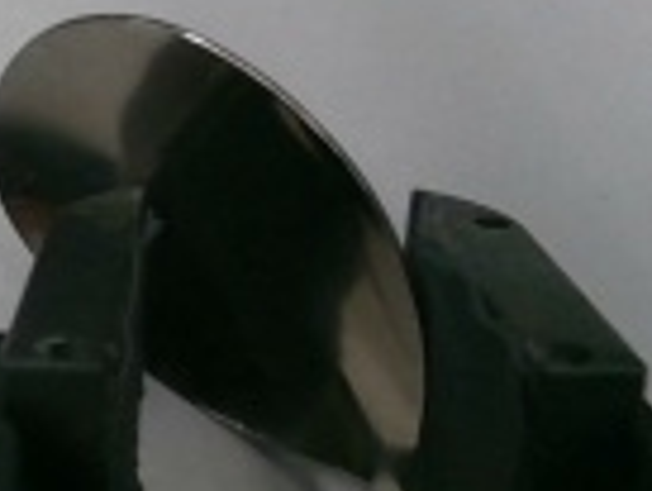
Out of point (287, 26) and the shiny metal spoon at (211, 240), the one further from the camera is point (287, 26).
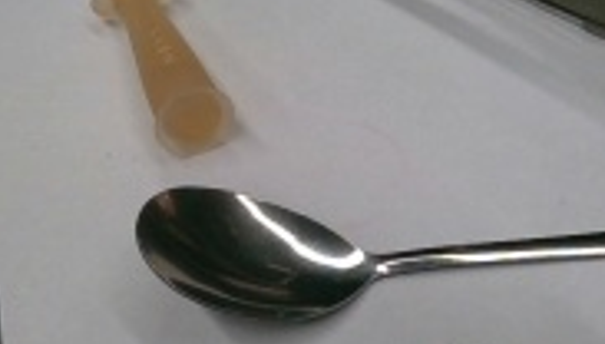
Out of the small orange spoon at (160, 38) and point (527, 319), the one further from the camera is the small orange spoon at (160, 38).
